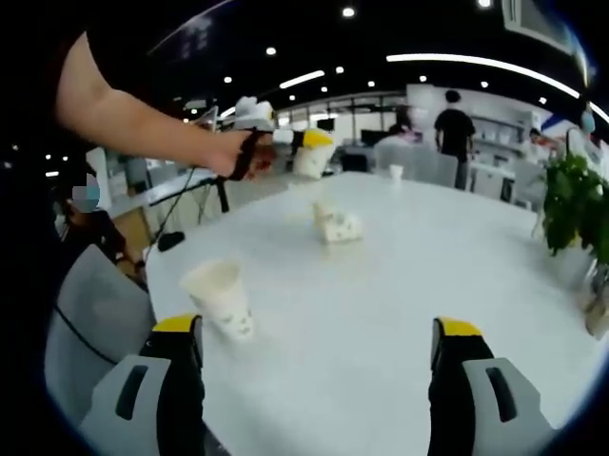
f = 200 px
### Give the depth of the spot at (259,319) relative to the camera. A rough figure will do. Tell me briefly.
It's 0.27 metres away.

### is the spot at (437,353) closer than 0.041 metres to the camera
no

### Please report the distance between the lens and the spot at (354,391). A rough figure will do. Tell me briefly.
Around 0.16 metres.

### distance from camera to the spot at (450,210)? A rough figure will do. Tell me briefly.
It's 0.60 metres away.

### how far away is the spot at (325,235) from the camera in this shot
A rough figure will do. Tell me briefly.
0.43 metres or so.

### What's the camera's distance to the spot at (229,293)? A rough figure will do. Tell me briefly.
Roughly 0.19 metres.

